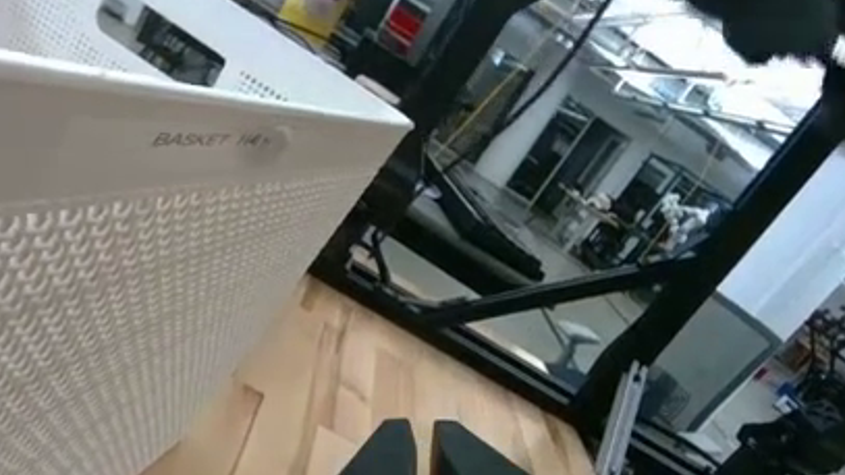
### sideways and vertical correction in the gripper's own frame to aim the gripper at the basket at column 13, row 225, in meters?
left by 0.065 m, up by 0.035 m

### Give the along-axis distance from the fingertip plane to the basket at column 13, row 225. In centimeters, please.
0.7 cm

